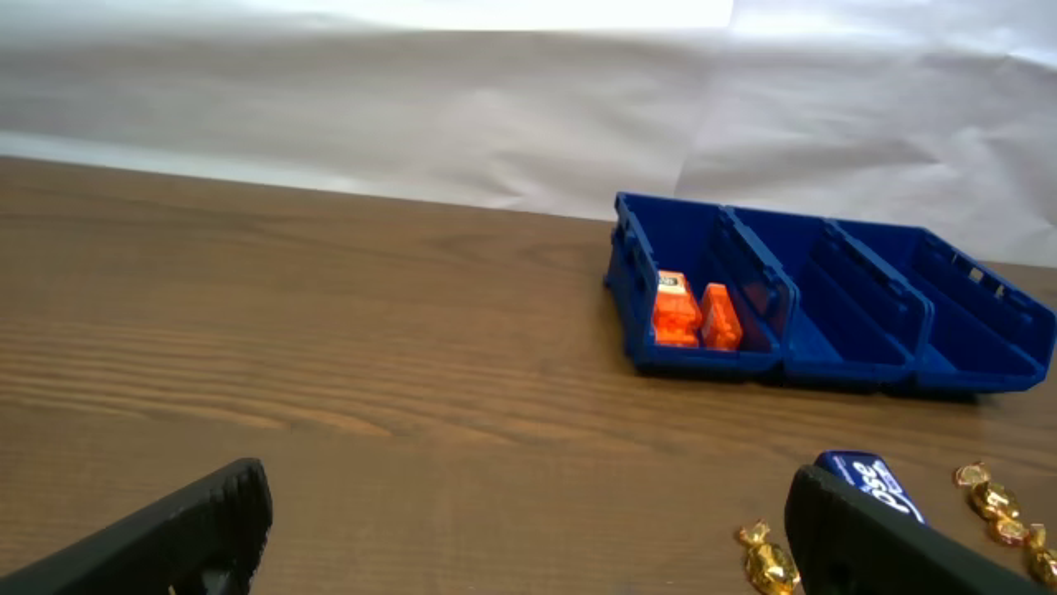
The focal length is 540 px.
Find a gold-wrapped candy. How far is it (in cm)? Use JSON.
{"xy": [993, 501], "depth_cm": 31.9}
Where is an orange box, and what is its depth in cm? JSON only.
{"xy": [720, 329], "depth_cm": 41.2}
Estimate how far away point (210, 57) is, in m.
0.549
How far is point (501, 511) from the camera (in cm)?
28.6
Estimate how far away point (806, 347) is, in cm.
45.1
